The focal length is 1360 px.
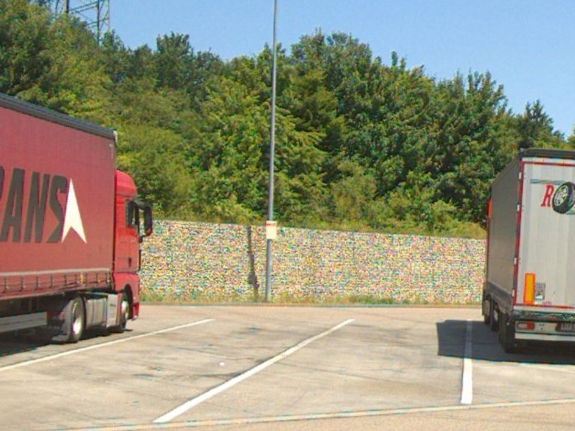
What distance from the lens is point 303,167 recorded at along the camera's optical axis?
5363 centimetres

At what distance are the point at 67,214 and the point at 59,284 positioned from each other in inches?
51.2

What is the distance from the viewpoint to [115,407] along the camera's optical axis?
17142 millimetres

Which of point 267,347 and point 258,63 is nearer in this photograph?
point 267,347

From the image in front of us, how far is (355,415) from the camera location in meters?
16.9

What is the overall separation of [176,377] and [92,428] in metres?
5.83

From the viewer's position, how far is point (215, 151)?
173ft

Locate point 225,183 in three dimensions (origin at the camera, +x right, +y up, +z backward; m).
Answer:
(-2.24, 1.09, -51.33)

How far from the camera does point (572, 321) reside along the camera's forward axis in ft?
96.8

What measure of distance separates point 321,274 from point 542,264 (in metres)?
24.9

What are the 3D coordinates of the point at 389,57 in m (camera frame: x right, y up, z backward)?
(4.61, 6.82, -62.00)

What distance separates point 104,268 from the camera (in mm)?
28301

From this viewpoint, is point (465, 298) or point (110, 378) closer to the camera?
point (110, 378)

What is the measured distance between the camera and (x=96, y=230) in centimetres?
2757

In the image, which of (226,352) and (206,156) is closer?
(226,352)

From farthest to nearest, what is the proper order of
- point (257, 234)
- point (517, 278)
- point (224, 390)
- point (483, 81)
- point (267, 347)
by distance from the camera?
point (483, 81)
point (257, 234)
point (267, 347)
point (517, 278)
point (224, 390)

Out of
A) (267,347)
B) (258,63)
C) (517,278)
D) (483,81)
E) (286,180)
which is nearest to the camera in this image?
(517,278)

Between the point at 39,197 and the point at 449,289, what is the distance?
32.2 m

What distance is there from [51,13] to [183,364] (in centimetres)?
2671

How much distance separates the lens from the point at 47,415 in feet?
52.6

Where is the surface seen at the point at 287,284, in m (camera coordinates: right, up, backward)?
(-0.01, -2.35, -49.79)

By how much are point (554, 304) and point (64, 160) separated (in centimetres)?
955

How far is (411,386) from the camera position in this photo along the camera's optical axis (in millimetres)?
20812
